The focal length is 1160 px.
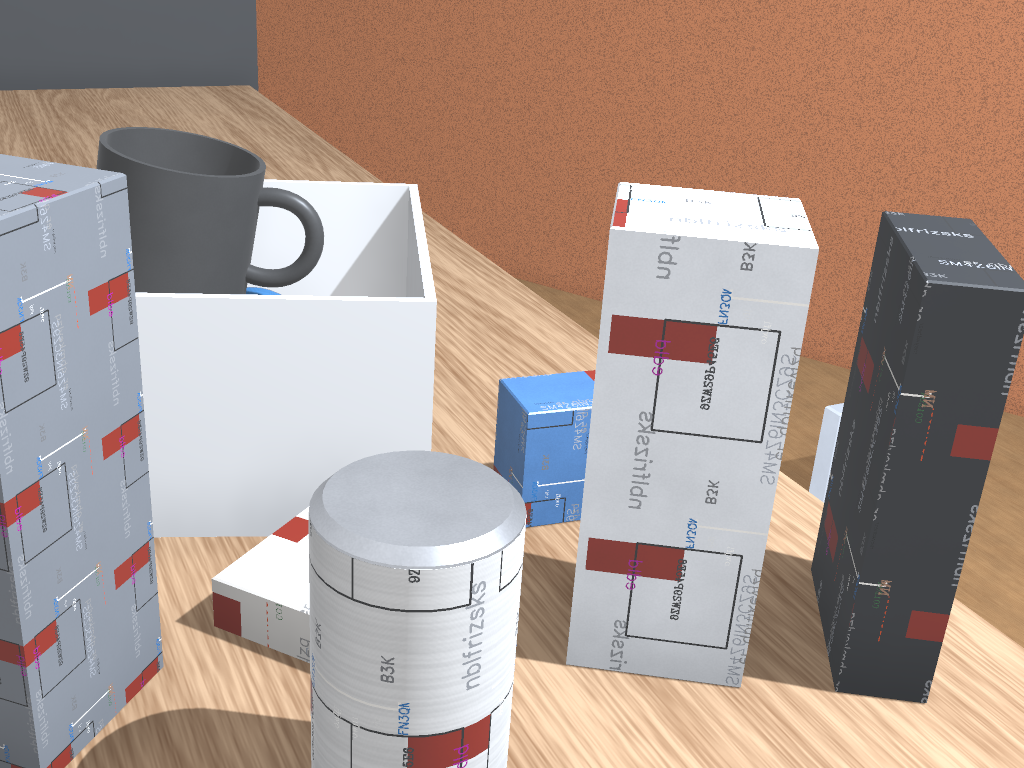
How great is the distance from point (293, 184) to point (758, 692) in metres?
0.392

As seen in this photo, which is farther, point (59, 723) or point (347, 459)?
point (347, 459)

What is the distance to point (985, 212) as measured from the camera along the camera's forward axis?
106.17 inches

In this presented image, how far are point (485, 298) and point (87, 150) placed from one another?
0.560 metres

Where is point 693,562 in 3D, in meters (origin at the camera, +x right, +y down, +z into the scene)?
(0.070, 0.069, 0.447)

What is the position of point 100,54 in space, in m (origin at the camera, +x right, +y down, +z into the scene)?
(-0.523, -0.419, 1.472)

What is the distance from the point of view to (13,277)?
334 mm

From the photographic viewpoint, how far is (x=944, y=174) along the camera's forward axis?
2720 millimetres

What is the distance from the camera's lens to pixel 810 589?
0.537m

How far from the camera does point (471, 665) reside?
34.4 cm

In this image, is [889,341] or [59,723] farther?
[889,341]

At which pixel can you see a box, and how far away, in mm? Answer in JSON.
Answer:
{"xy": [687, 427], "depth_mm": 425}

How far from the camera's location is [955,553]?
1.435 ft

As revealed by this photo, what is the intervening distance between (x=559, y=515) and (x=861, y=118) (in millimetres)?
2459

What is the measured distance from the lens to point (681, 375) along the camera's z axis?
0.417 metres

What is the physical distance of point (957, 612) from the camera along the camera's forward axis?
0.528 m

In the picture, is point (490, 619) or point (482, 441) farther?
point (482, 441)

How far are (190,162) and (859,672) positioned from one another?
1.419ft
